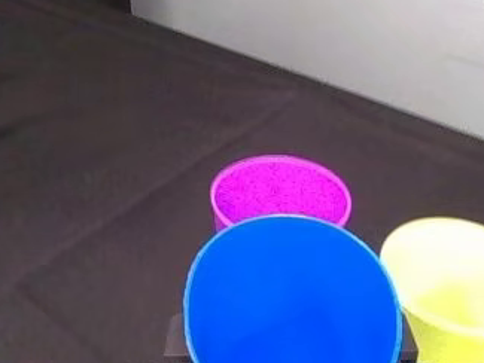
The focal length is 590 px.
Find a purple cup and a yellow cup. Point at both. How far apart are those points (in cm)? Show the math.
Purple cup: at (255, 186), depth ≈ 30.0 cm
Yellow cup: at (471, 287), depth ≈ 26.2 cm
Difference across the image ≈ 10.6 cm
Depth difference = 30.0 - 26.2 = 3.8 cm
Total distance = √(difference across the image² + depth difference²) = √(10.6² + 3.8²) = 11.3 cm
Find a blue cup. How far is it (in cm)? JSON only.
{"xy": [292, 308], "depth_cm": 18.5}
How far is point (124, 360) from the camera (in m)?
0.28
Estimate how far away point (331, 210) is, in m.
0.28
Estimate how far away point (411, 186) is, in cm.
41.7
